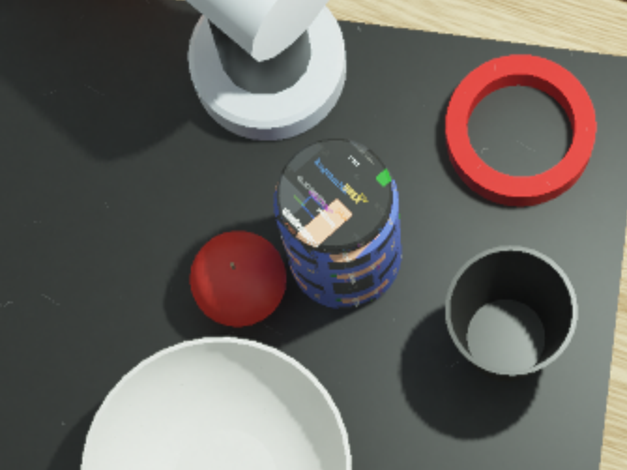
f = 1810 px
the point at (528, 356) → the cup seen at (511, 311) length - 0.03 metres
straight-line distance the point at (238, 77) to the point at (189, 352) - 0.19 metres
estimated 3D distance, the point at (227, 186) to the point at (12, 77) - 0.18 metres
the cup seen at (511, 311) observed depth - 1.24 metres
